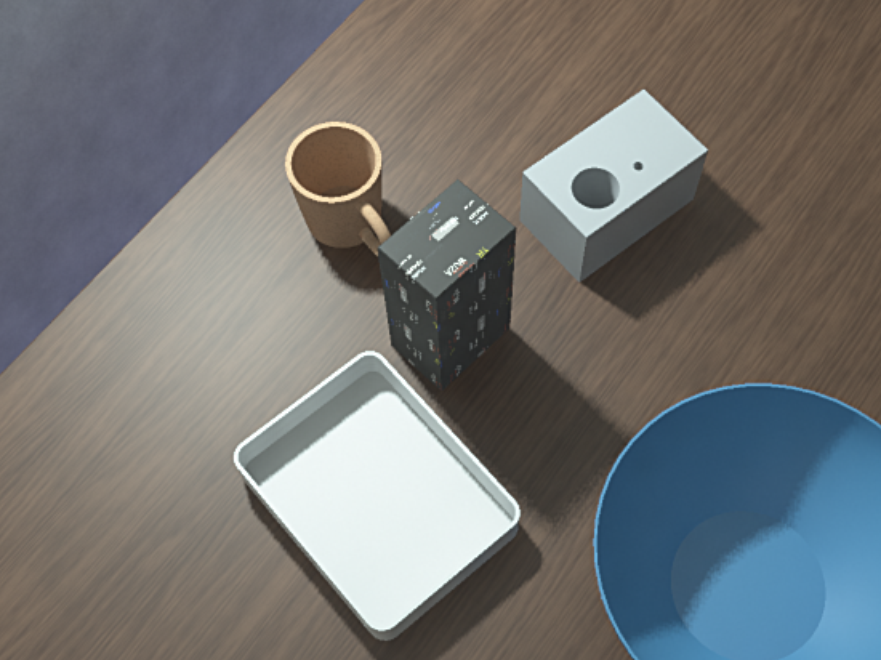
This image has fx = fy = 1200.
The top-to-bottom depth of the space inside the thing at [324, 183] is 7.6 centimeters.
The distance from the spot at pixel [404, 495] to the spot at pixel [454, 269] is 19.2 centimeters.
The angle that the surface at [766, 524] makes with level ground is 1°.
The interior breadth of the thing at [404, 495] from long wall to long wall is 13.2 centimeters.
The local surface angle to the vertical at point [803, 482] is 45°.
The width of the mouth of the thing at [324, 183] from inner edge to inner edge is 6.6 centimeters.
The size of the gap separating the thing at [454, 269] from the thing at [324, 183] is 4.0 centimeters.
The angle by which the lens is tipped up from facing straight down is 26°.
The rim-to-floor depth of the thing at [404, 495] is 3.1 centimeters.
